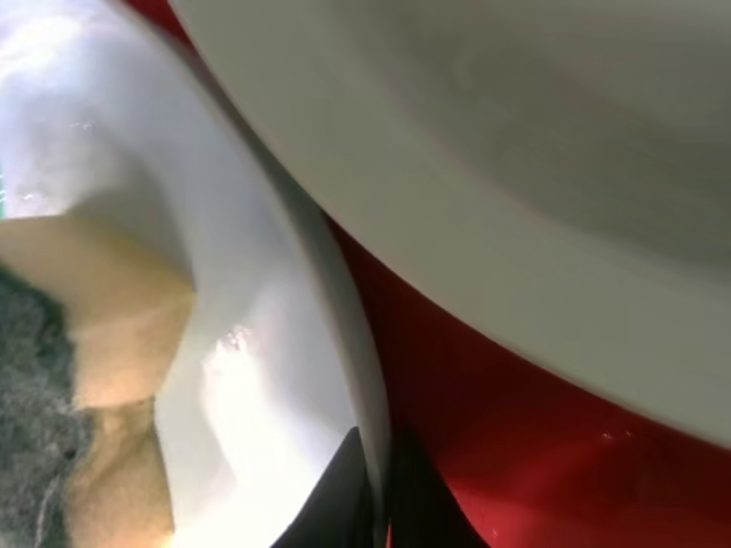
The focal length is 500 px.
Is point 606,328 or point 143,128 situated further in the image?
point 143,128

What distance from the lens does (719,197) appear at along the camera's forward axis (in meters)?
0.059

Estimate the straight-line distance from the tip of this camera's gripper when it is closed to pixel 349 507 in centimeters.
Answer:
3.2

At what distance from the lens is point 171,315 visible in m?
0.114

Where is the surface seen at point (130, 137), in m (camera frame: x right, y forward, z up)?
(-0.054, 0.114, 0.031)

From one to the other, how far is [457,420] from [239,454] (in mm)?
60

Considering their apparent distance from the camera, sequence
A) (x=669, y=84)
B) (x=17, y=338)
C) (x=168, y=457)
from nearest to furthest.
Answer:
(x=669, y=84) → (x=17, y=338) → (x=168, y=457)

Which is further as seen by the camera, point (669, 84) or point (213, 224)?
point (213, 224)

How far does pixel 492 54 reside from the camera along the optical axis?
6.9 cm

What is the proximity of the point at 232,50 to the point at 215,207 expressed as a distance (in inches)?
1.55

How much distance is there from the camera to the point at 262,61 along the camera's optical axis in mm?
72

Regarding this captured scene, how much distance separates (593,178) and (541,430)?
0.043 m

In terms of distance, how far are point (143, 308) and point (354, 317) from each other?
0.049 metres

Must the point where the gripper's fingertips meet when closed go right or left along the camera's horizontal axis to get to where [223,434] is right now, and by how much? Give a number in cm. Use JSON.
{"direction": "left", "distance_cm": 3.8}

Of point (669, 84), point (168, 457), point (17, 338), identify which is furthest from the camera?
point (168, 457)

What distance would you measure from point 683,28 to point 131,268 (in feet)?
0.368

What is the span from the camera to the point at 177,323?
11.7 cm

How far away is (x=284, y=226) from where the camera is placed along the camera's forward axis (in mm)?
95

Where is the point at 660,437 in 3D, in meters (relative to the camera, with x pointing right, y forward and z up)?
(0.044, 0.072, -0.025)

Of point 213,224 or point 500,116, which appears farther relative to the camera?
point 213,224

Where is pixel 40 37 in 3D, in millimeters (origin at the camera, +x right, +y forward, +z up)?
(-77, 118, 56)

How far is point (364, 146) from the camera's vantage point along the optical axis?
0.238ft

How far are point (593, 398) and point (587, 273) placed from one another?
24 millimetres

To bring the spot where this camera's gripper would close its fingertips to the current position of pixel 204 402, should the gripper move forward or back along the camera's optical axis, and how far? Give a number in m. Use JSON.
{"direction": "forward", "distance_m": 0.028}

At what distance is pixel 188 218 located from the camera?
0.111m

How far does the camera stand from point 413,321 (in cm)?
8.9

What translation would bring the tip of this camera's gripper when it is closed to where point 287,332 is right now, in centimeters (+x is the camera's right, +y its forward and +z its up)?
(-1.9, 0.9, 2.2)
